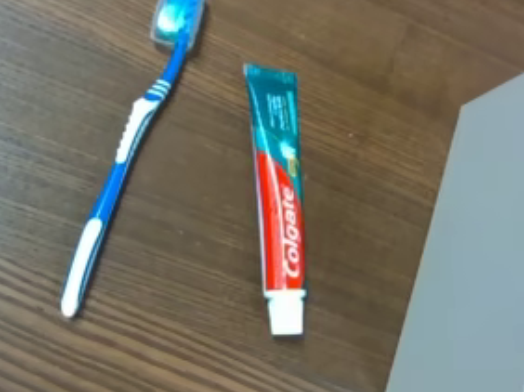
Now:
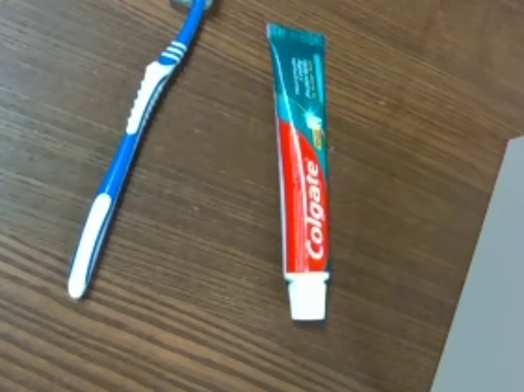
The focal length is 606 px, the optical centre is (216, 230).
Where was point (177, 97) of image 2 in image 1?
[162, 130]
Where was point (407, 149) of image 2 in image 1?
[375, 177]
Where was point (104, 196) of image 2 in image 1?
[95, 221]
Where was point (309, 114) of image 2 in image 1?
[284, 144]
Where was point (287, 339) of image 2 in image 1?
[267, 354]
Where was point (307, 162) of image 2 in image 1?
[283, 188]
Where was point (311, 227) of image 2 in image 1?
[288, 248]
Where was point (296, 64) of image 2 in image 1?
[271, 99]
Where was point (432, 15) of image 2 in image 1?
[393, 56]
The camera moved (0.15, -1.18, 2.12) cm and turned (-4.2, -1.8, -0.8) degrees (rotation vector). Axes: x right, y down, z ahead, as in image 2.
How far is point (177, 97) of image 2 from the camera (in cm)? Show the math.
In image 1: (162, 130)
Lens distortion: small
Without the rotation = (162, 130) rotated by (4.2, 1.8, 0.8) degrees = (182, 83)
Disparity in y = 83 - 97 = -14 px
Pixels from centre = 83 - 230 = -147 px
Depth = (focal length * move down - pixels from centre * move ahead) / disparity = (606 * (-1.18) - (-147) * 2.12) / (-14) = (-715.08 - (-311.64)) / (-14) = -403.44 / (-14) = 28.8 cm
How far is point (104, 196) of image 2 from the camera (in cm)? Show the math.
In image 1: (95, 221)
Lens distortion: small
Without the rotation = (95, 221) rotated by (4.2, 1.8, 0.8) degrees = (115, 175)
Disparity in y = 175 - 196 = -21 px
Pixels from centre = 175 - 230 = -55 px
Depth = (focal length * move down - pixels from centre * move ahead) / disparity = (606 * (-1.18) - (-55) * 2.12) / (-21) = (-715.08 - (-116.6)) / (-21) = -598.48 / (-21) = 28.5 cm
